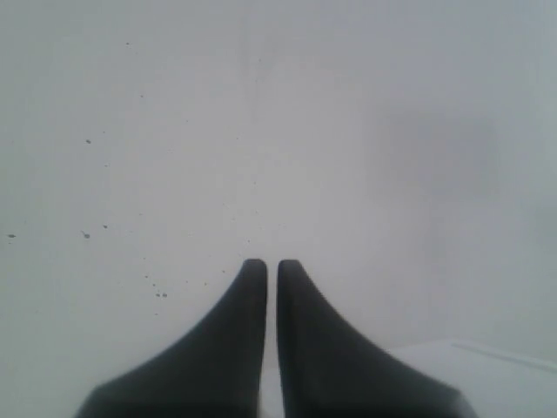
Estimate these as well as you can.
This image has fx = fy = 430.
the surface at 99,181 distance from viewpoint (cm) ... 52.7
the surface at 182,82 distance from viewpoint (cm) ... 55.4
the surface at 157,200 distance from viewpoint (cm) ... 54.3
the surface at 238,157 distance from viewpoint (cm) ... 57.3
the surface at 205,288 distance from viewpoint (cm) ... 55.8
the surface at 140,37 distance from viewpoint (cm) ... 54.1
